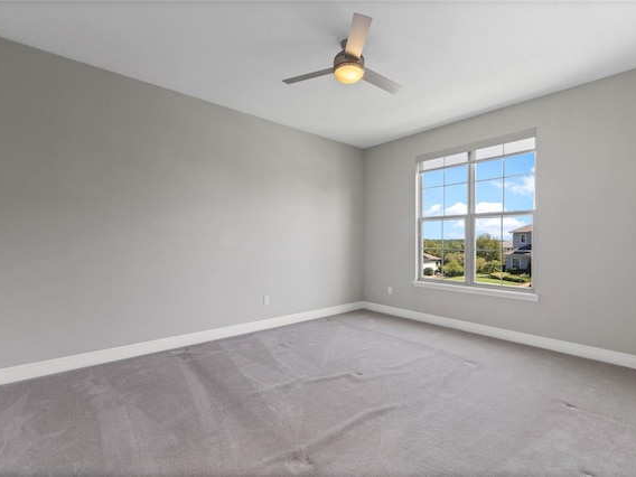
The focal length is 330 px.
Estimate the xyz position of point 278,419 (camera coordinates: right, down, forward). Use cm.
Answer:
(-26, 121, 218)

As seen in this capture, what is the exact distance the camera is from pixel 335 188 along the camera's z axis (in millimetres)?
5259

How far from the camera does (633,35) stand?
2.48 metres

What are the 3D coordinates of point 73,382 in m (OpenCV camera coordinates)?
(-2.01, 1.19, 2.75)

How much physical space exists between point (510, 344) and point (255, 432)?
306cm

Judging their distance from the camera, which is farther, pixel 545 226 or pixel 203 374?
pixel 545 226

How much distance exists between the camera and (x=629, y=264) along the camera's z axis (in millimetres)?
2981

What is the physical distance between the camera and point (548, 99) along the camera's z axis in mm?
3509

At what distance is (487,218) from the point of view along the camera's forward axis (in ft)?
13.7

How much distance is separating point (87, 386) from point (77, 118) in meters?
2.37

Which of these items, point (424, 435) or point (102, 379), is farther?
point (102, 379)

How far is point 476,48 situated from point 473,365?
2.84m

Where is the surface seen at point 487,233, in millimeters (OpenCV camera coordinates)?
(2221, -66, 4183)

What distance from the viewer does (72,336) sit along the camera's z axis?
3.02 m

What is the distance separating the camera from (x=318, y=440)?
1942 mm

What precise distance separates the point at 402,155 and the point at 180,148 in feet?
10.4

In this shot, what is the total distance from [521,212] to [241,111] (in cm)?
364

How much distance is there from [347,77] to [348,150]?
2.96 metres

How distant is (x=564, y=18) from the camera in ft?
7.57

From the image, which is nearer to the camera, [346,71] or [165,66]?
[346,71]

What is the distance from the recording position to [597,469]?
5.47 ft

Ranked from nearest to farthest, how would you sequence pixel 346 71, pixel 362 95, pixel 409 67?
pixel 346 71 → pixel 409 67 → pixel 362 95

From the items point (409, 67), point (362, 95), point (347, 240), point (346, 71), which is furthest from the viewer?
point (347, 240)
